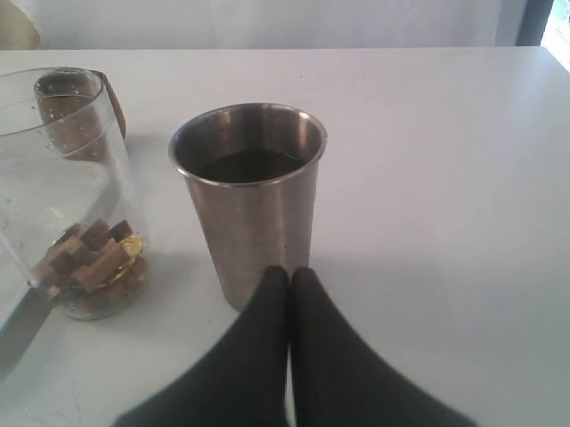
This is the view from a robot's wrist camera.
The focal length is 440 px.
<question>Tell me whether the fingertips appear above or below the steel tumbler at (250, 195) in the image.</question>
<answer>Below.</answer>
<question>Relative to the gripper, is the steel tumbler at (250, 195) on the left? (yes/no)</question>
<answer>Yes.</answer>
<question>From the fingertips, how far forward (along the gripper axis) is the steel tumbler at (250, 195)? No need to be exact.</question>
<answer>0.10 m.</answer>
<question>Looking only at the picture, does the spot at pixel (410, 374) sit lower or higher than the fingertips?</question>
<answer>Lower.</answer>
